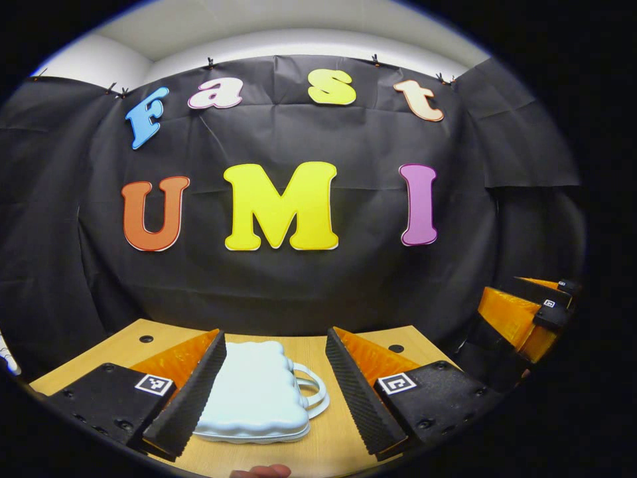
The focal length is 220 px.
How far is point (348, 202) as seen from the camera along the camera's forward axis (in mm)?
607

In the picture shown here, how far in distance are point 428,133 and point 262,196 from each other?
67.5 centimetres

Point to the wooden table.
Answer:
(335, 445)

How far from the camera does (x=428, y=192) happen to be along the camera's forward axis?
2.079 feet

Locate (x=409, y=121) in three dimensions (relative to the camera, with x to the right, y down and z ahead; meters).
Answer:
(0.364, -0.490, 0.621)

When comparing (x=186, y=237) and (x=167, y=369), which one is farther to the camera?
(x=186, y=237)

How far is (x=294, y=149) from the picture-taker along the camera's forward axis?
584 millimetres

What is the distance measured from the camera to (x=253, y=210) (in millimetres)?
572

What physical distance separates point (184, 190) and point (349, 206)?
1.686ft

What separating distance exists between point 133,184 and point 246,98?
54.3cm

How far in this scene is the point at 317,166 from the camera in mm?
591

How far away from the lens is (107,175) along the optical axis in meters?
0.476

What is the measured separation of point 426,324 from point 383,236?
44.3 cm

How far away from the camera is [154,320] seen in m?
0.554

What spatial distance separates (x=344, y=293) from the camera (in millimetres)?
621

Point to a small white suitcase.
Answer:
[255, 396]

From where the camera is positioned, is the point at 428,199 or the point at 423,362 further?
the point at 428,199

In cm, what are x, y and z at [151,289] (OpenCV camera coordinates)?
(-56.5, 20.1, 53.8)

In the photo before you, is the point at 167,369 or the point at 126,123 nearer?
the point at 167,369
